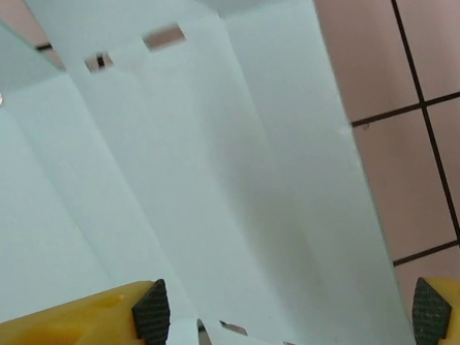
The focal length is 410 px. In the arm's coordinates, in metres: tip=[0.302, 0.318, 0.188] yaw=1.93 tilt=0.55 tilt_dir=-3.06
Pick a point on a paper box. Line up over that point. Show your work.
Paper box: at (57, 218)
Where the gripper would land: (244, 222)
Gap right in the image ≈ -0.114 m
Gap up in the image ≈ 0.006 m
Image right, in the arm's axes = (cos(yaw), sin(yaw)) = (cos(1.93), sin(1.93)) = (-0.352, 0.936)
Image up, in the arm's axes = (-sin(yaw), cos(yaw)) = (-0.936, -0.352)
Move = gap right × image right + gap up × image up = -0.114 × (-0.352, 0.936) + 0.006 × (-0.936, -0.352) = (0.035, -0.109) m
Goal = tip + move = (0.302, 0.318) + (0.035, -0.109) = (0.337, 0.209) m
Distance to move = √(0.035² + (-0.109)²) = 0.114 m
Lined up to begin with (within 0.02 m)? 0.114 ≥ 0.02, so no
